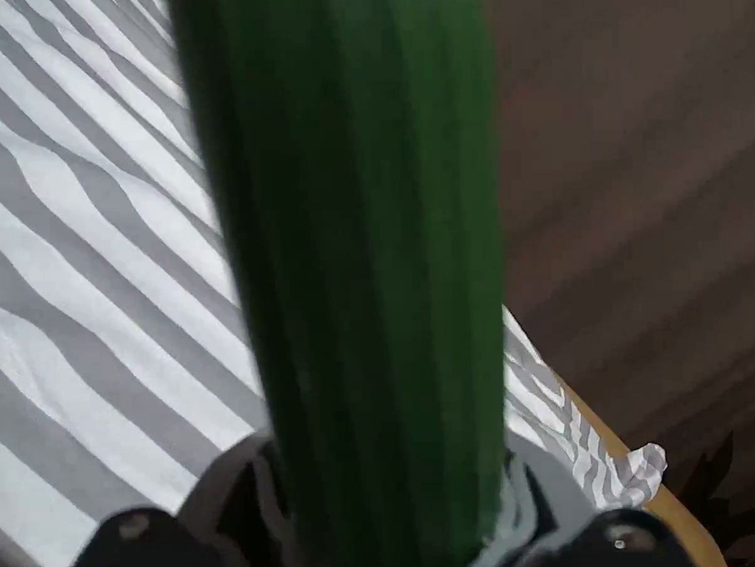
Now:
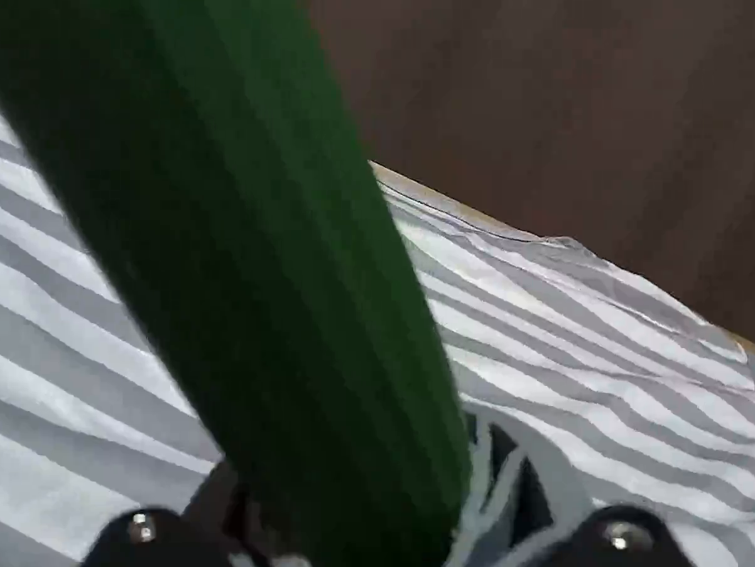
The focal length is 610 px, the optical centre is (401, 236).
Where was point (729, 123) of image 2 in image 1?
[615, 183]
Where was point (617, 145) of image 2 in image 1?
[513, 165]
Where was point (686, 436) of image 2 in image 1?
hidden
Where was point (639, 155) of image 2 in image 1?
[528, 181]
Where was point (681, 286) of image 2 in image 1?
[523, 313]
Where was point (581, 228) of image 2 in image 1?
hidden
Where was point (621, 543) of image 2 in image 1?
on the gripper
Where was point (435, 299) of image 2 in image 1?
hidden
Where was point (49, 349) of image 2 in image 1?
out of view
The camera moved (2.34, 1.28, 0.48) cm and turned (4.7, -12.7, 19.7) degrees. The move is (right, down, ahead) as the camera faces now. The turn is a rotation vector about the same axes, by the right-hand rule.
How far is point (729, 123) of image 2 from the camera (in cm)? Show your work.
Same point in image 1: (615, 183)
Lens distortion: too large to triangulate
Estimated depth ≈ 98.5 cm
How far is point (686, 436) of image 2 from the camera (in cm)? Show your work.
Same point in image 1: hidden, so can't triangulate
Estimated depth ≈ 28.3 cm
